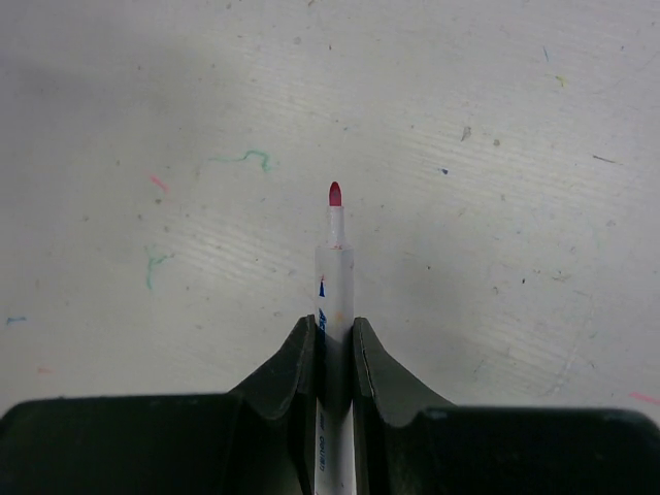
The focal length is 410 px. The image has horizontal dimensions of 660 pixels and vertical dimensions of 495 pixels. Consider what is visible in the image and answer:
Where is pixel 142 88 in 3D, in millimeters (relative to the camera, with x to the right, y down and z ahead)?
(-109, -92, 224)

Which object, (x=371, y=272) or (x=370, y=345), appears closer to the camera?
(x=370, y=345)

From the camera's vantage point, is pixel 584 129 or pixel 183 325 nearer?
pixel 584 129

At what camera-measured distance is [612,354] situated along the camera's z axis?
0.637ft

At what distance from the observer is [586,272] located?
19.2cm

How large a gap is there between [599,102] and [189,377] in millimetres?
259

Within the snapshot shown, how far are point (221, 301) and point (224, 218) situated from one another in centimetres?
4.7

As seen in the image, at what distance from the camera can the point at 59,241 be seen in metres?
0.247

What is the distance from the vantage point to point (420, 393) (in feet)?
0.274

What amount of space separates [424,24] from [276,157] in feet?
0.317

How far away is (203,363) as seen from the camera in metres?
0.238

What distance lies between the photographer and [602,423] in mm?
35

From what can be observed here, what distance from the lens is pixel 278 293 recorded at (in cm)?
22.3

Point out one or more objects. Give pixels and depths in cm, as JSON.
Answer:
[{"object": "white plastic pen barrel", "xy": [335, 278], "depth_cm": 13.3}]

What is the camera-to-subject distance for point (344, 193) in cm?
20.9

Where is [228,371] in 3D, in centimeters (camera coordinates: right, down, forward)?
(-6.4, 6.8, 23.5)

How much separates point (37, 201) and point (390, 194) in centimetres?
21.5

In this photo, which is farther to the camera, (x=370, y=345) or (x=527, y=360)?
(x=527, y=360)
